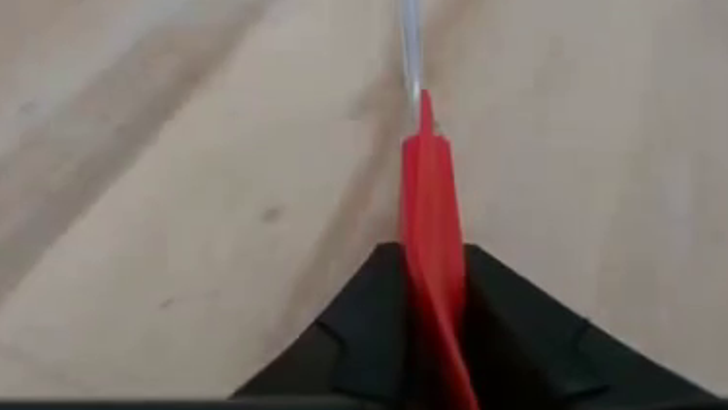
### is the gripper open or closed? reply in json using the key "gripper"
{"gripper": "closed"}

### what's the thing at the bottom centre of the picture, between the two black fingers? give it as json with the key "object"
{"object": "long red handle-like piece with a thin pale shaft at its far end"}

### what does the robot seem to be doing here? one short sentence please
it seems to be holding or moving a thin item over a wooden surface.

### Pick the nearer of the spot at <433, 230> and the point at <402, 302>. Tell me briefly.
The point at <402, 302> is in front.

